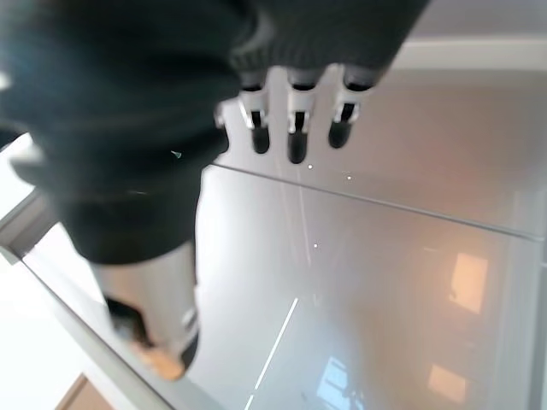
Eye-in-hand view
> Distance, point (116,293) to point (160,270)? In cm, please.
1.1 centimeters
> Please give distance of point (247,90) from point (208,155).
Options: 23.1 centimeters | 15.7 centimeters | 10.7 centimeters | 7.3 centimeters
10.7 centimeters
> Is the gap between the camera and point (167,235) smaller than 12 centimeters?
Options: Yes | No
Yes
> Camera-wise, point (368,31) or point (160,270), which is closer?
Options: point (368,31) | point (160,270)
point (160,270)
